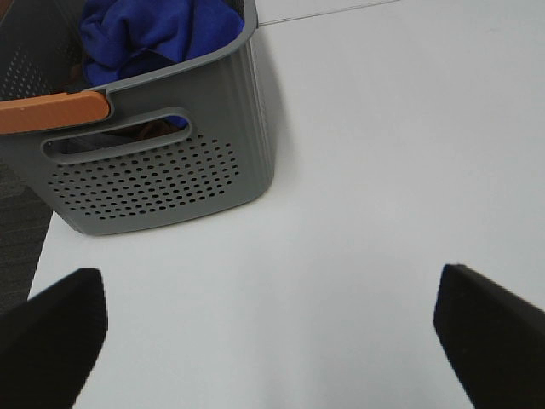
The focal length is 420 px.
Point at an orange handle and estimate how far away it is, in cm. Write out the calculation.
Pixel: (51, 112)
Edges: (52, 95), (56, 128)
Span in the image = sqrt((56 - 52)**2 + (128 - 95)**2) = 33 px
Actual span ~ 2.4 cm
Depth = focal length * actual span / span in the image = 420 * 2.4 / 33 = 30.5 cm
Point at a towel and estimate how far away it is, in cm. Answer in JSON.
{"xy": [154, 35], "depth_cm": 54.5}
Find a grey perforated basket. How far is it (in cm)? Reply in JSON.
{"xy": [154, 179], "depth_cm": 38.6}
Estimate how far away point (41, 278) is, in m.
0.432
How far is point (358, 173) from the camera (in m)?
0.462
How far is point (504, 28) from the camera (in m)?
0.598
